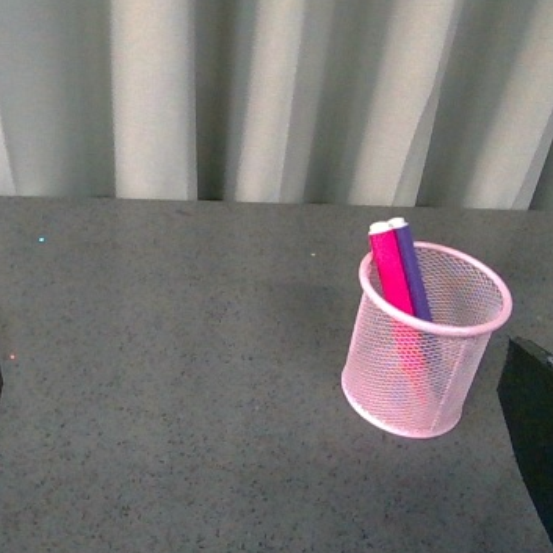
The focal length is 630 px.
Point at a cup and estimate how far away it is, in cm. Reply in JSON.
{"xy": [430, 345], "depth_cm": 36.0}
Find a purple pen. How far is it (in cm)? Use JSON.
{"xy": [411, 265], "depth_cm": 37.8}
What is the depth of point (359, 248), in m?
0.60
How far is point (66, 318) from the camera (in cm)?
49.7
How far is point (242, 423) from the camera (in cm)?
41.1
